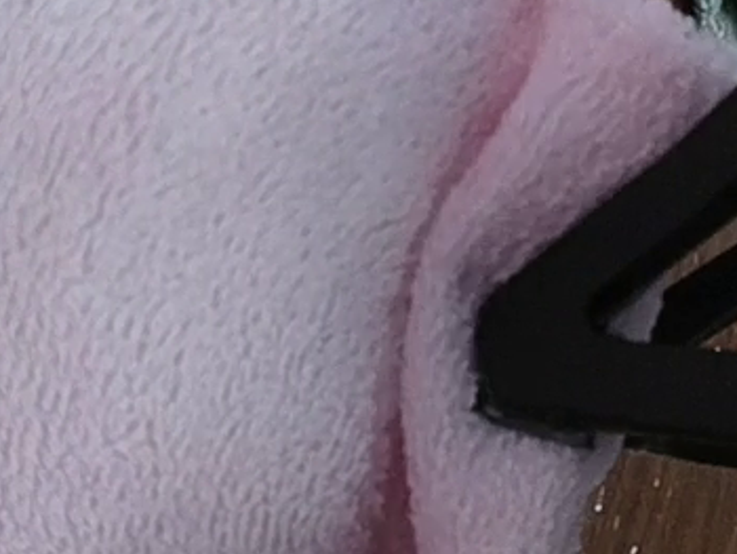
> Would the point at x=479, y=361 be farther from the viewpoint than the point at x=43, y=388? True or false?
true
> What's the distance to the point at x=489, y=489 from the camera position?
8.2 centimetres
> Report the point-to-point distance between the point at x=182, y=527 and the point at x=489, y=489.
3.6 centimetres
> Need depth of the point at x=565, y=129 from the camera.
8.4 centimetres
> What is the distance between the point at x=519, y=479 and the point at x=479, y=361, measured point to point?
1.6 centimetres
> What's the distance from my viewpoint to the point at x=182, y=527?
7.4 centimetres
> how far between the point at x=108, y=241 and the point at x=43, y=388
1.6 centimetres
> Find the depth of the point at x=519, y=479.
8.3 centimetres
